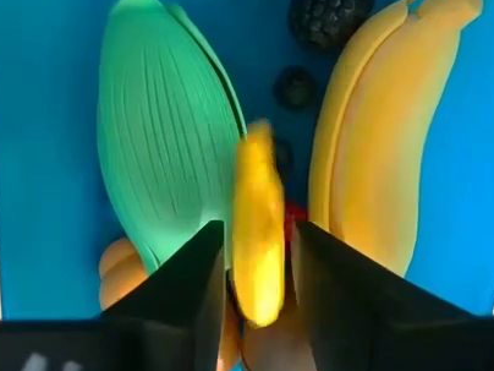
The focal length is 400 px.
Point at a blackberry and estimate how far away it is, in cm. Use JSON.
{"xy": [330, 9], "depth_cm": 12.2}
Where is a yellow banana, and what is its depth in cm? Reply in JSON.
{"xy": [377, 131], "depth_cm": 11.9}
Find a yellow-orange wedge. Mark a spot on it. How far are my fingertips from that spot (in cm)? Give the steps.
Where the fingertips would meet: pixel (264, 236), depth ≈ 10.9 cm
Yellow-orange wedge: pixel (257, 209), depth ≈ 10.3 cm
Forward = object depth − fingertip depth = 10.3 − 10.9 = -0.6 cm
Right of the fingertips ≈ -0.2 cm
Down from the fingertips ≈ -0.8 cm
Total distance = √(forward² + right² + down²) = √((-0.6)² + (-0.2)² + (-0.8)²) = 1.0 cm
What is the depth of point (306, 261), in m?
0.090
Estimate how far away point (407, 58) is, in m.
0.111
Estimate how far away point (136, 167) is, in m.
0.116
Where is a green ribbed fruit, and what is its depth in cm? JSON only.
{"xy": [158, 131], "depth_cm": 11.4}
